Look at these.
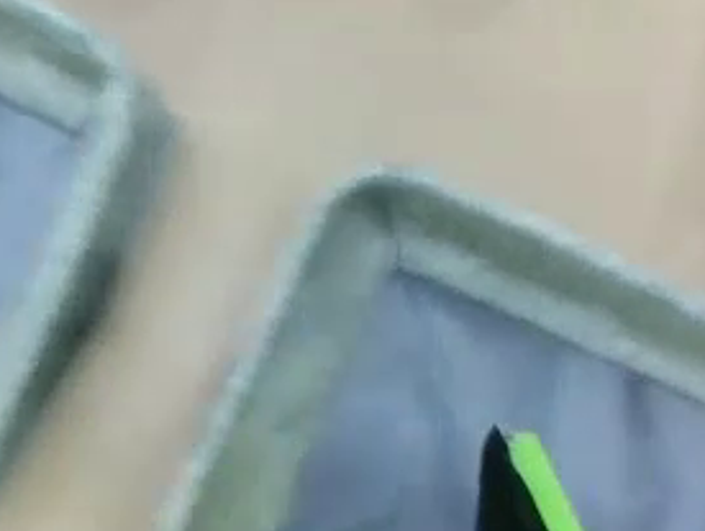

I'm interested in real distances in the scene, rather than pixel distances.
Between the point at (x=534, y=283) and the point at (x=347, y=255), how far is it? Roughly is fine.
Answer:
8 cm.
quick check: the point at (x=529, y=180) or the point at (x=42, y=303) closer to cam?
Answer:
The point at (x=42, y=303).
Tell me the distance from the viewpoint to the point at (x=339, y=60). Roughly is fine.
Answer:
45 cm.
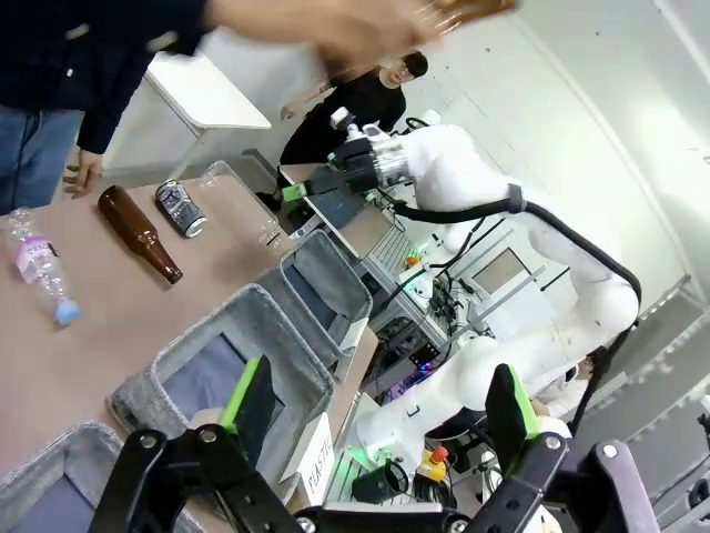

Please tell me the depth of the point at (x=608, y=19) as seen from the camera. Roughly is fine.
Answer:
188 cm.
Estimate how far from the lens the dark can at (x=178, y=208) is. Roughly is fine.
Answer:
70 cm.
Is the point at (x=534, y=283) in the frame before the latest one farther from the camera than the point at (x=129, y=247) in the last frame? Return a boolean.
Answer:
False
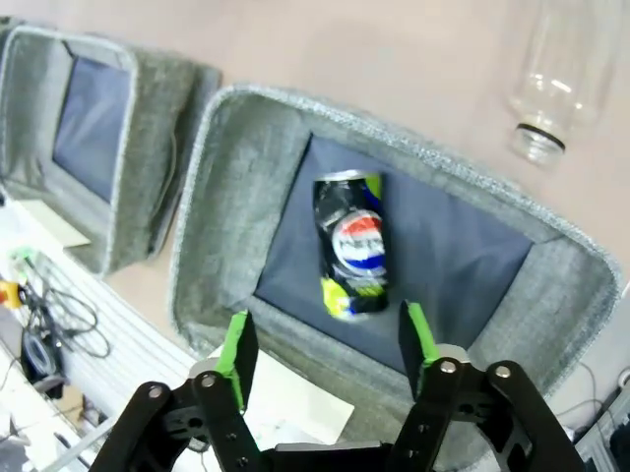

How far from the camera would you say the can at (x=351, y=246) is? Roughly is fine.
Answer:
26 cm.
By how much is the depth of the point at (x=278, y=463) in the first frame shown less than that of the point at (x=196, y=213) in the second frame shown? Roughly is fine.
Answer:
31 cm.
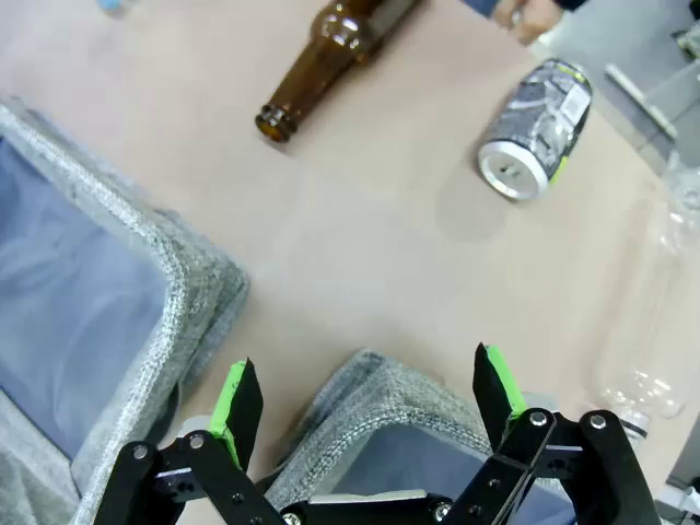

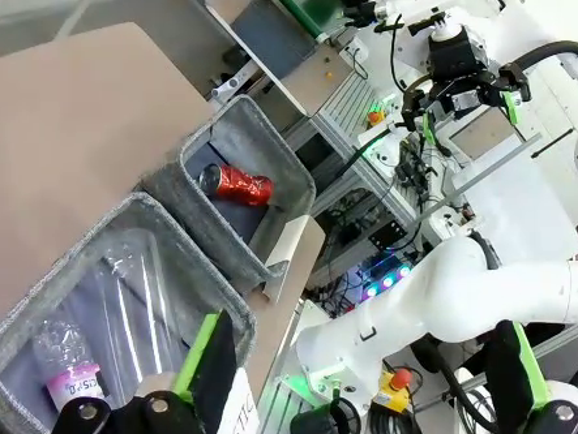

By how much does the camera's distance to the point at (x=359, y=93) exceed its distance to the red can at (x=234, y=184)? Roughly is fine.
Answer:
151 cm.
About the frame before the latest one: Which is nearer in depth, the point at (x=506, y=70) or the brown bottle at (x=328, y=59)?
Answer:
The brown bottle at (x=328, y=59).
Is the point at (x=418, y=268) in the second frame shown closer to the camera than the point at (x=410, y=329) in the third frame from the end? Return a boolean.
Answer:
False
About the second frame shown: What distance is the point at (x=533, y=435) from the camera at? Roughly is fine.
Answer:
9 cm.
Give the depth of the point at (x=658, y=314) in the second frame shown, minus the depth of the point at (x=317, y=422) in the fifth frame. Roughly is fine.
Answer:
201 cm.
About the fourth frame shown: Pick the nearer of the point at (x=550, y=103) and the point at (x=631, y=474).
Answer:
The point at (x=631, y=474).
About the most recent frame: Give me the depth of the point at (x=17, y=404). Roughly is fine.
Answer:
29 cm.
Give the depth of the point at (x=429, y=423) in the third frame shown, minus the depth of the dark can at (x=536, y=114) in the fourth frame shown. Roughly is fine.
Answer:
-16 cm.
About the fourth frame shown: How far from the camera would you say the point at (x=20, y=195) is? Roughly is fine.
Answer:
22 cm.
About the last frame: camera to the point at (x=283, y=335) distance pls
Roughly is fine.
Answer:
71 cm.
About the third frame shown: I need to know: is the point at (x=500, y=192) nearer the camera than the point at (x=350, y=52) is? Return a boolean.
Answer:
True
